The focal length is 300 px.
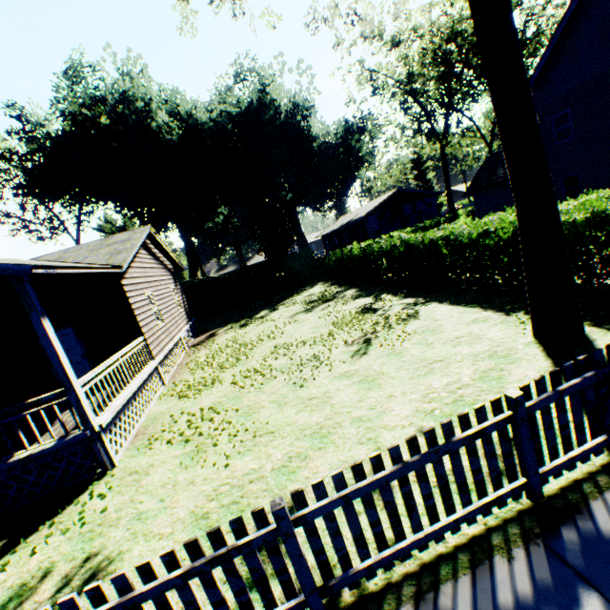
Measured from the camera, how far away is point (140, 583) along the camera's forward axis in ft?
12.4

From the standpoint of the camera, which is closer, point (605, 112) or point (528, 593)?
point (528, 593)

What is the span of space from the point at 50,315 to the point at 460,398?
12608 mm

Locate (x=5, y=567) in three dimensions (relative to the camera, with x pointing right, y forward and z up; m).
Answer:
(-4.66, 4.74, -4.08)

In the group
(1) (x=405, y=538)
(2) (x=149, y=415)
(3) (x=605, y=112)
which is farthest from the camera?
(3) (x=605, y=112)

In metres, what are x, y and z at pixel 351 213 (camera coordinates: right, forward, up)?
(7.55, 49.84, 14.88)

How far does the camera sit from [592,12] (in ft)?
48.4

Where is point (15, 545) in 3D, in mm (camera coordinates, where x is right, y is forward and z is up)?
(-4968, 5238, -4133)

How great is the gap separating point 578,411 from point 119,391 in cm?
941

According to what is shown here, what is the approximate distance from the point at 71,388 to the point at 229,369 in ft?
17.1

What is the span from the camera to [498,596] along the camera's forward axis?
2.53 m

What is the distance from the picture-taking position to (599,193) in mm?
7414

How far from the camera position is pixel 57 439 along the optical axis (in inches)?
253

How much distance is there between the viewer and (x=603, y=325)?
614 cm

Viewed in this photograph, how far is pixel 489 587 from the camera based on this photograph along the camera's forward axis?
2602 millimetres

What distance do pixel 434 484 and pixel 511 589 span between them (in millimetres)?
1309

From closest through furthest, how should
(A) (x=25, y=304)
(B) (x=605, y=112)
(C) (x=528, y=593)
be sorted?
(C) (x=528, y=593) < (A) (x=25, y=304) < (B) (x=605, y=112)

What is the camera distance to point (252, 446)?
5.91m

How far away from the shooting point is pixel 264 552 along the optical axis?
3.68 m

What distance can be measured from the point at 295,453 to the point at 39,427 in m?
7.38

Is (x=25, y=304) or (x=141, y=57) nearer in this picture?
(x=25, y=304)

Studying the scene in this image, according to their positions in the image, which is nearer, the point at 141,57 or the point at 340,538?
the point at 340,538

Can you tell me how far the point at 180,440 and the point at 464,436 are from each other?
618cm
